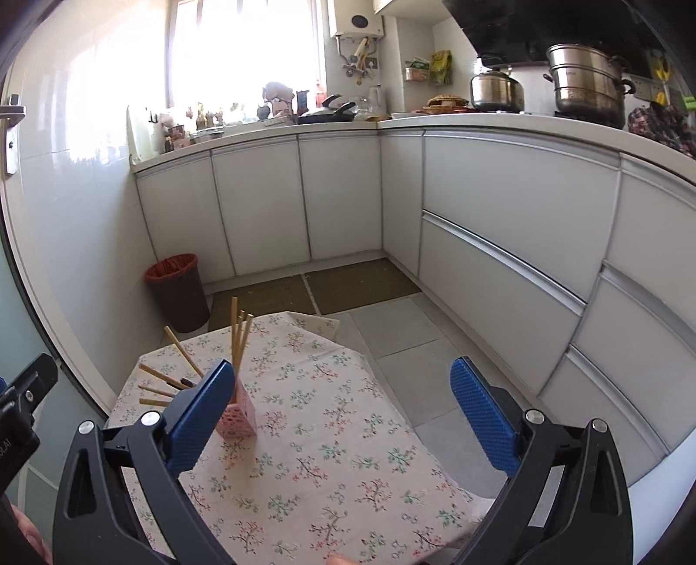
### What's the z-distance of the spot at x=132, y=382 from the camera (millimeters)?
492 mm.

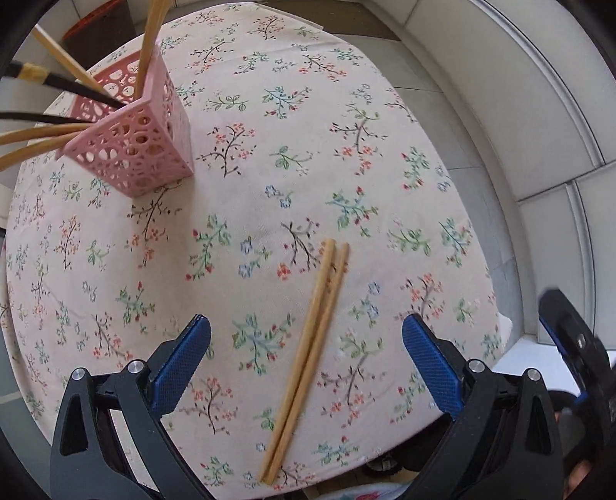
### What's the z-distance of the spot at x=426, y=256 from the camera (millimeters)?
196 mm.

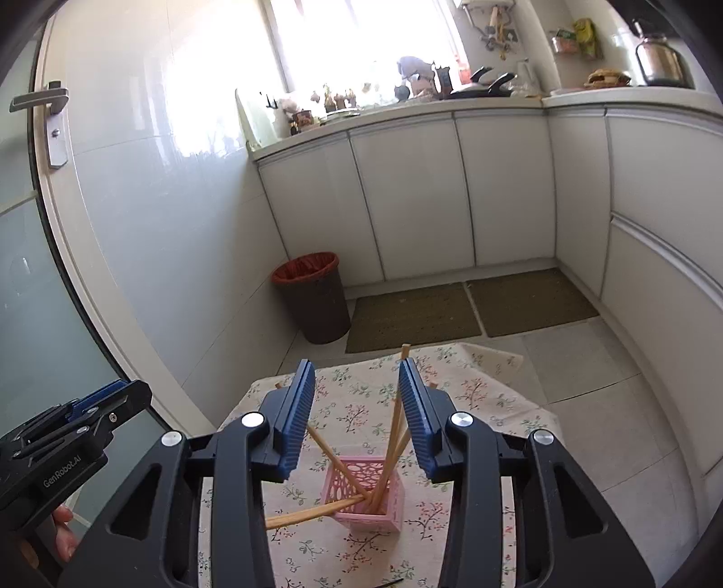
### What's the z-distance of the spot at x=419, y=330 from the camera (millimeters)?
1013 mm.

